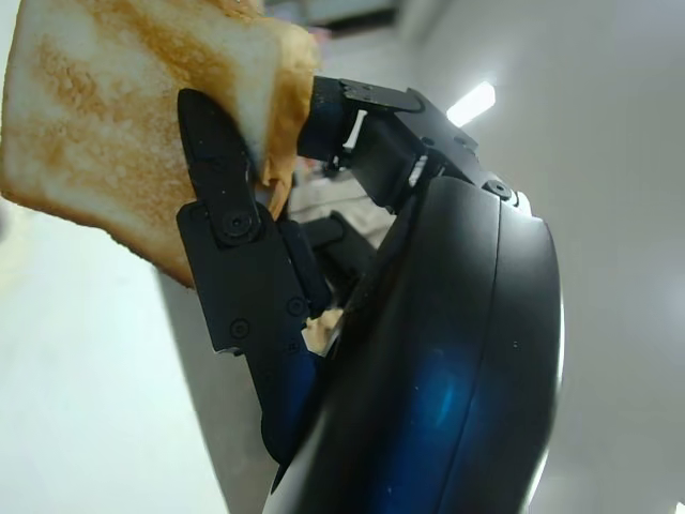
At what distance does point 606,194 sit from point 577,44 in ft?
2.697

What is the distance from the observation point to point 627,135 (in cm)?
150.5

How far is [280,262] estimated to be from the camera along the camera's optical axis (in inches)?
2.97

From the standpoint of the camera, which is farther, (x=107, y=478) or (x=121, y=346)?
(x=121, y=346)

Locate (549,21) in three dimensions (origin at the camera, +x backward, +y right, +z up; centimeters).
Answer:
(-181.7, 126.1, 132.4)

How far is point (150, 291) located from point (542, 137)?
221.4cm

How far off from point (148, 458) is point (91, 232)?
308 millimetres

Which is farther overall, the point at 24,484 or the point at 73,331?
the point at 73,331

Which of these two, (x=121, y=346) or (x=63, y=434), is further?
(x=121, y=346)

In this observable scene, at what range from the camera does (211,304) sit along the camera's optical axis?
7.2 cm

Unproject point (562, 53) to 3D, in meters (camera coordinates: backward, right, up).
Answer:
(-1.764, 1.291, 1.107)

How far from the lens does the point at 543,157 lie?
1.918m

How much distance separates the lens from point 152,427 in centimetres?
44.7

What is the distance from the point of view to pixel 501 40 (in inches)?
83.82

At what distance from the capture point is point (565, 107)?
5.807 feet

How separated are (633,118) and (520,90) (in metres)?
0.713

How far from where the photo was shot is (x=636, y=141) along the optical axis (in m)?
1.474
